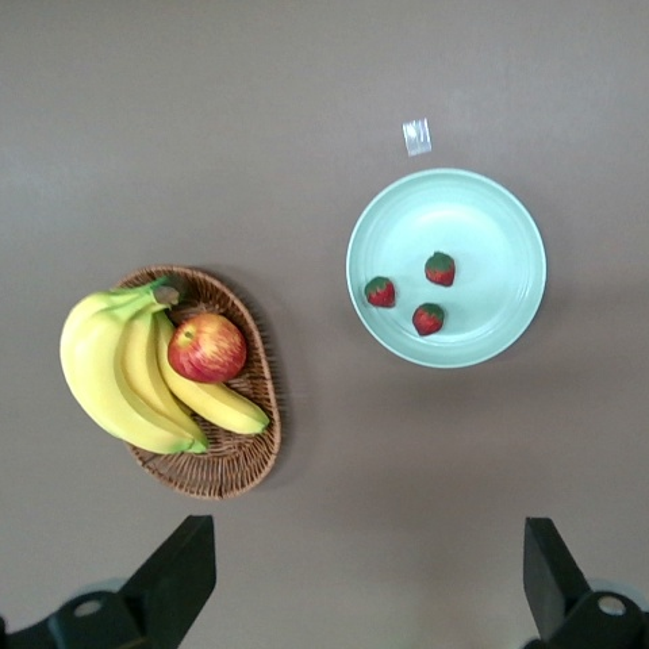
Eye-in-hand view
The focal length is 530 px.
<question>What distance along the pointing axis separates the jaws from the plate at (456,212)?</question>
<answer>376 millimeters</answer>
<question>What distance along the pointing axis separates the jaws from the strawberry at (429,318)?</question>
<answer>371 millimeters</answer>
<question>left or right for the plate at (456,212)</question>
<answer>right</answer>
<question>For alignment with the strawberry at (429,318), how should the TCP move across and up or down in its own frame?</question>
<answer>right 35 millimeters; up 42 millimeters</answer>
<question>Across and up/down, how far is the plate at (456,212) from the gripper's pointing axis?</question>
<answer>right 62 millimeters; up 148 millimeters</answer>
